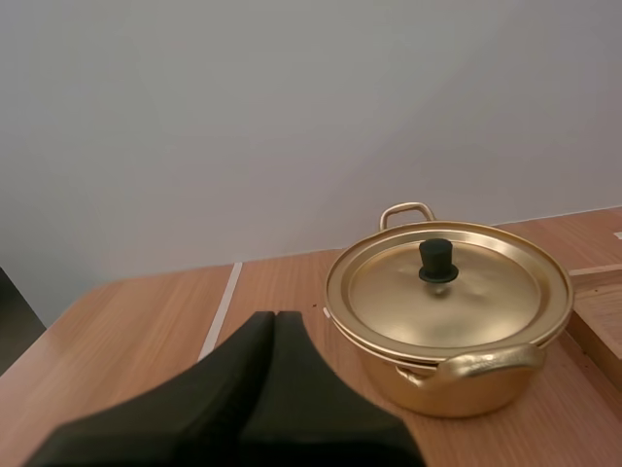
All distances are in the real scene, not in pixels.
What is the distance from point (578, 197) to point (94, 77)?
1.897 ft

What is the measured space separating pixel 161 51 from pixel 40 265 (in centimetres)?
35.0

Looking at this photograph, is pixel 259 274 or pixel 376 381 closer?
pixel 376 381

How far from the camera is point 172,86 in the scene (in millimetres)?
405

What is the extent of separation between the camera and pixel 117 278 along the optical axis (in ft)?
1.740

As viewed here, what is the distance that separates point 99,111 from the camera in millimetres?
419

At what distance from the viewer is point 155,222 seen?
487 millimetres

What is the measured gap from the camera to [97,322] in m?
0.439

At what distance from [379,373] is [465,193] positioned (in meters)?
0.284

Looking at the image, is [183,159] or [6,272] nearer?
[183,159]

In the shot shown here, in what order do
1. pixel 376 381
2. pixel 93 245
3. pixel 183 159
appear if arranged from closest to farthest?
pixel 376 381
pixel 183 159
pixel 93 245

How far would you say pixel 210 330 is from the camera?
390 mm

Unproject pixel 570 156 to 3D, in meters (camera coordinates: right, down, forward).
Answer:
(0.295, -0.089, 0.436)

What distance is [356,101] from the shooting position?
40.9 centimetres

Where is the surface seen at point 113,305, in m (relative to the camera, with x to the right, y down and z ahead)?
(-0.255, 0.092, 0.468)

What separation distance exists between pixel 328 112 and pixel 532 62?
0.707 ft

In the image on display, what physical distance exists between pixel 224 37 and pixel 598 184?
0.462 metres

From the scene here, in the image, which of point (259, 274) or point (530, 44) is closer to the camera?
point (530, 44)

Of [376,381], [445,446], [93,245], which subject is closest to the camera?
[445,446]

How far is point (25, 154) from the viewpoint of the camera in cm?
44.4

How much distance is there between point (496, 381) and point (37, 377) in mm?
414

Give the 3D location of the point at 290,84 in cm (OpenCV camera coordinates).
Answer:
(-3.0, -15.8, 40.2)

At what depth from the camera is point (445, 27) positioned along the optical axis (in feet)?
1.219
